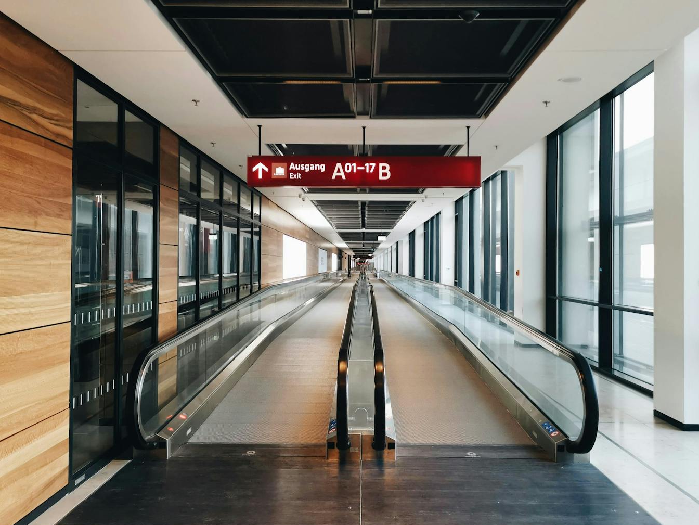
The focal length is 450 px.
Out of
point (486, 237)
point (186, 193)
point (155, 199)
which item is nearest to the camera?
point (155, 199)

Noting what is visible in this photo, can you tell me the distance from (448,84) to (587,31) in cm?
152

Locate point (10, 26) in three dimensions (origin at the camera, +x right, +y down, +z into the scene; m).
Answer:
(-2.34, -1.63, 3.15)

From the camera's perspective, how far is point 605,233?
22.6ft

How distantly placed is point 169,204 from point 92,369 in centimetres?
239

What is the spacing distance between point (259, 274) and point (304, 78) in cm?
762

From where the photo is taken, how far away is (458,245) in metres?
17.6

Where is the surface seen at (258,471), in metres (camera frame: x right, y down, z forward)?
(-0.78, 1.79, 3.89)

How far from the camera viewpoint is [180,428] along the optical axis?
14.6 ft

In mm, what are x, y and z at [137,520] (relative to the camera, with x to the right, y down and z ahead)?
(-1495, 1817, 3217)

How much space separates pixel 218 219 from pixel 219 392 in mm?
3545

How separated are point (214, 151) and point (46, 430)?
4.77 meters

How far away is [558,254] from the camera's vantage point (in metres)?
8.50

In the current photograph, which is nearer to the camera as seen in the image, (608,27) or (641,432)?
(608,27)

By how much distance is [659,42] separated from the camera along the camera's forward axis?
11.6 feet

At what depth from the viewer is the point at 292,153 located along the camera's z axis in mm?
8529

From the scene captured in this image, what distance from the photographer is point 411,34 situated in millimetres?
3801

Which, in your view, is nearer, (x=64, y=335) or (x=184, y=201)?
(x=64, y=335)

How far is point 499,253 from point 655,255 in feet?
24.1

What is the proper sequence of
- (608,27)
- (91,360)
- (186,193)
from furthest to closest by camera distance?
(186,193)
(91,360)
(608,27)

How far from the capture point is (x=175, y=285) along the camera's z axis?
6043mm

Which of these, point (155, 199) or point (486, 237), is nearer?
point (155, 199)

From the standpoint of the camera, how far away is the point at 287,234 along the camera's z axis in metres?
16.0
